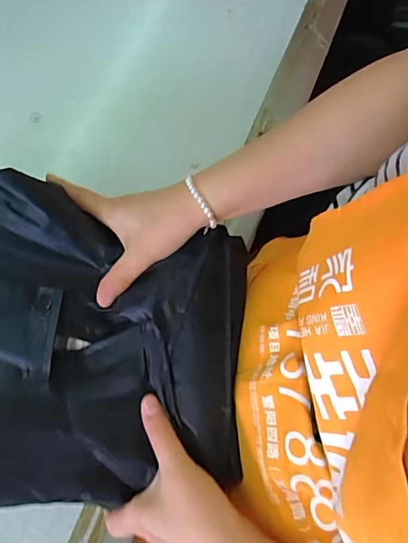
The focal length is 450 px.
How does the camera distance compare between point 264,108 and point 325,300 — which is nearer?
point 325,300

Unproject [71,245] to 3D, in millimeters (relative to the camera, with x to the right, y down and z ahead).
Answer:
(-108, -21, 349)

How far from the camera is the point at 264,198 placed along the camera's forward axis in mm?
362

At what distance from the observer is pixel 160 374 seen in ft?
1.17

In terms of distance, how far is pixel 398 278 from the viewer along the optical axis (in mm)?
227

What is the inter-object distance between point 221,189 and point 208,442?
0.617ft

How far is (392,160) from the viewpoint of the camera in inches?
11.10

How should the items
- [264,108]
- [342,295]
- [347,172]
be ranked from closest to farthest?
[342,295]
[347,172]
[264,108]

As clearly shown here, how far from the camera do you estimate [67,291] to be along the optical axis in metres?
0.36

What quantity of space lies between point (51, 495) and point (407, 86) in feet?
1.27

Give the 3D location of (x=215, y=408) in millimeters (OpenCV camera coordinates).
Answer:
(6, 101, 359)

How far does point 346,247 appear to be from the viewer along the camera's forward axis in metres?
0.26

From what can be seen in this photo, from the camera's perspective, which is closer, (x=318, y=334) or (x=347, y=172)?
(x=318, y=334)

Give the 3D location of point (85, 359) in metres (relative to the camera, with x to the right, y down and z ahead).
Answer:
(-0.096, 0.068, 0.355)

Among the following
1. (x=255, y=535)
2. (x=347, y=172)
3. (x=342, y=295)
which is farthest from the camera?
(x=347, y=172)

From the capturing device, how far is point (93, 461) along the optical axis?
340 mm

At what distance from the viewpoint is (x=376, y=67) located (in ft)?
1.14

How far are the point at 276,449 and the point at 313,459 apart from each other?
2.5 centimetres

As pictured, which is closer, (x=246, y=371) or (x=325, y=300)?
(x=325, y=300)

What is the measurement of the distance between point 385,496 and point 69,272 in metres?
0.26

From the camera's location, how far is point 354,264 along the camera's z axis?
0.825 feet

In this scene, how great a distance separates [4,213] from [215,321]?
0.19 m

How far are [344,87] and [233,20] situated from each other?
0.34 m
